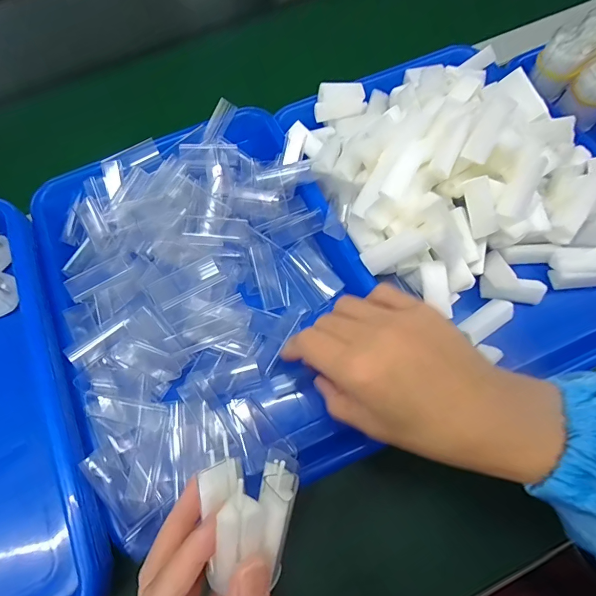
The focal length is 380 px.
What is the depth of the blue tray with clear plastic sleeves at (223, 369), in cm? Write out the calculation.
Endpoints: (155, 142), (312, 482)
Real span ≈ 31.2 cm
Apparent span = √((312 - 155)² + (482 - 142)²) = 374 px
Depth = focal length × real span / apparent span = 380 × 31.2 / 374 = 31.7 cm
